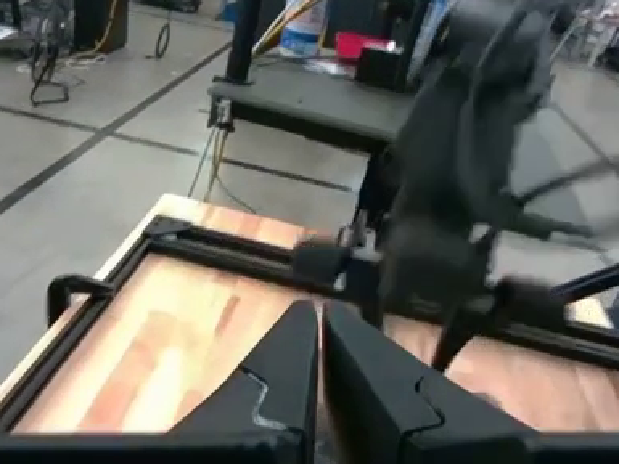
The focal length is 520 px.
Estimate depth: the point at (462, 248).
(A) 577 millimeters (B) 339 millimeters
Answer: (B) 339 millimeters
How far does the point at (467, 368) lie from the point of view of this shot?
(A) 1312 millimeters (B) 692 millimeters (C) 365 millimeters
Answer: (B) 692 millimeters
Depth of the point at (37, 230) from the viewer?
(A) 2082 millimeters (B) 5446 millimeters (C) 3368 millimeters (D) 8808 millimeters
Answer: (A) 2082 millimeters
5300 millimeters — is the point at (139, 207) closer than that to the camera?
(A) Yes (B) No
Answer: (A) Yes
